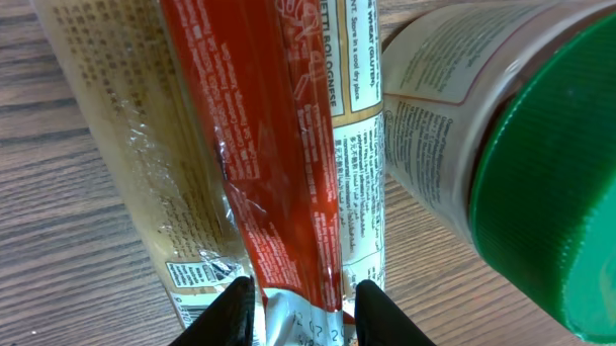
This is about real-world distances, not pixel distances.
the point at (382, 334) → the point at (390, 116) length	0.060 metres
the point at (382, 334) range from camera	0.064 metres
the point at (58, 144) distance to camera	0.101 metres
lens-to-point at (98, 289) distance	0.126 metres
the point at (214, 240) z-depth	0.094 metres
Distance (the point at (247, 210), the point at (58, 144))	0.069 metres
